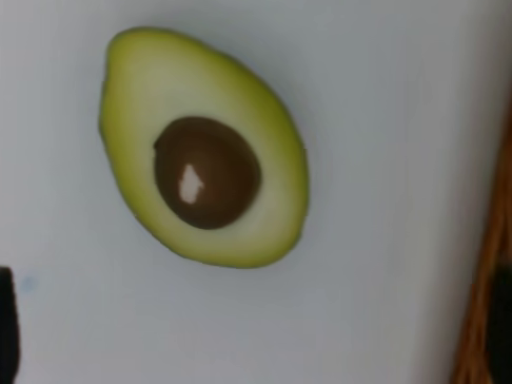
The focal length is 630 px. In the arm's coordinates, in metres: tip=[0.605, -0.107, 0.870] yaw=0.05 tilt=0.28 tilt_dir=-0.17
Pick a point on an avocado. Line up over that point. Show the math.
Avocado: pixel (204, 147)
Going straight down, the gripper lands at: (170, 107)
Gap right in the picture ~ 0.008 m
Gap up in the picture ~ -0.010 m
Picture right, in the arm's axes = (cos(yaw), sin(yaw)) = (cos(0.05), sin(0.05)) = (0.999, 0.050)
Picture up, in the arm's axes = (-sin(yaw), cos(yaw)) = (-0.050, 0.999)
Move = gap right * picture right + gap up * picture up = 0.008 * (0.999, 0.050) + (-0.010) * (-0.050, 0.999) = (0.008, -0.010) m
New position = tip + move = (0.605, -0.107) + (0.008, -0.010) = (0.613, -0.117) m
Length of the move = sqrt(0.008**2 + (-0.010)**2) = 0.013 m
Lined up already (within 0.02 m)? 0.013 < 0.02, so yes
